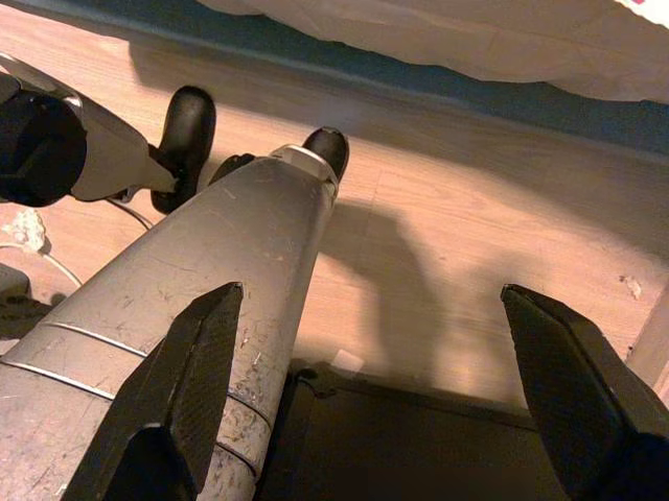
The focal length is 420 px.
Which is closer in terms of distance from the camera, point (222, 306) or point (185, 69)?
point (222, 306)

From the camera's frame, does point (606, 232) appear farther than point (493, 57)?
Yes

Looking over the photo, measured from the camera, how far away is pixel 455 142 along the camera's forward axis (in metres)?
0.58

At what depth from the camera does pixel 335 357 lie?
0.65 m

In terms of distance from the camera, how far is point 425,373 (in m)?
0.65

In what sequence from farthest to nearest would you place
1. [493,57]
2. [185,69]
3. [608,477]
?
1. [185,69]
2. [493,57]
3. [608,477]

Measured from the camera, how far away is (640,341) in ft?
2.03

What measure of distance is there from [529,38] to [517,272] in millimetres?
431

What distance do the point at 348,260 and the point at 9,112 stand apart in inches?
17.25

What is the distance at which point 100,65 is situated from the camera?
571mm

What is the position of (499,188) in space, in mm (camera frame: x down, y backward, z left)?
(-79, -589, -229)

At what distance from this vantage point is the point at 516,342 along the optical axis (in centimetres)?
10.5

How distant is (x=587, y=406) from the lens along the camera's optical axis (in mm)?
75

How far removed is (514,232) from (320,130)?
0.31m

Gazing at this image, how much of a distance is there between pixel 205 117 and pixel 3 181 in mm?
325

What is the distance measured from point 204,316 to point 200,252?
0.06m

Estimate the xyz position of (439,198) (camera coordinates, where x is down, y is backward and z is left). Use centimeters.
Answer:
(-6.5, -59.5, -14.7)

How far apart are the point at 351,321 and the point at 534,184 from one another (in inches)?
12.87

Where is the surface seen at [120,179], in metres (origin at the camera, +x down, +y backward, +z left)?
(-0.062, -0.392, 0.200)

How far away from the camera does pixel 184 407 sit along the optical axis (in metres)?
0.07

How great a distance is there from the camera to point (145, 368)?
7.6cm

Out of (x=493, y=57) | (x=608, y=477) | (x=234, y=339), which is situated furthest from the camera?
(x=493, y=57)
